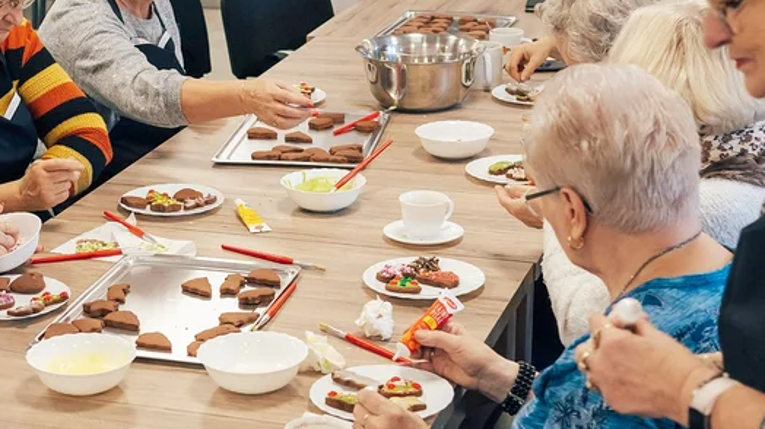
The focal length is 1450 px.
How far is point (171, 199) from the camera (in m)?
3.06
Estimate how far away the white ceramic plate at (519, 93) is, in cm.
375.8
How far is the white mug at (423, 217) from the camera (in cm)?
275.6
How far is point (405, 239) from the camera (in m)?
2.79
